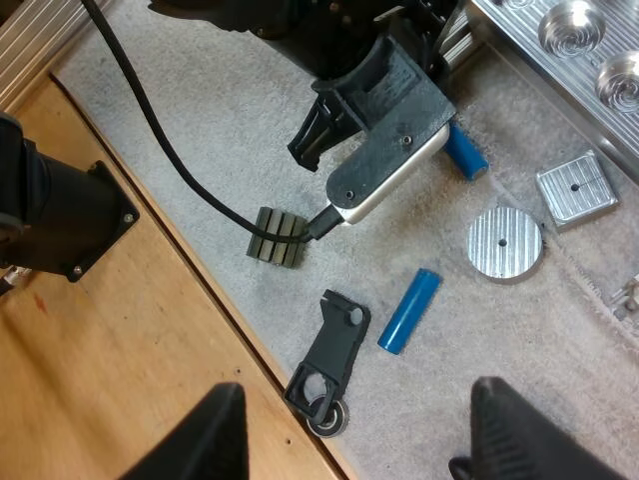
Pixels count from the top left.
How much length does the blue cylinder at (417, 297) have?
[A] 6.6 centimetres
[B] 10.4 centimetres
[A] 6.6 centimetres
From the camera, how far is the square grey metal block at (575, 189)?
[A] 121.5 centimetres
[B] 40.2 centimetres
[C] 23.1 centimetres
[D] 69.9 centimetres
[B] 40.2 centimetres
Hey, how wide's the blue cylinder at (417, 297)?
1.8 centimetres
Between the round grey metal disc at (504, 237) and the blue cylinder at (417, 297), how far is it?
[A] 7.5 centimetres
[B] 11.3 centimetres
[A] 7.5 centimetres
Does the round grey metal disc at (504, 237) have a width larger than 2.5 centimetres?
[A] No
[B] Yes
[B] Yes
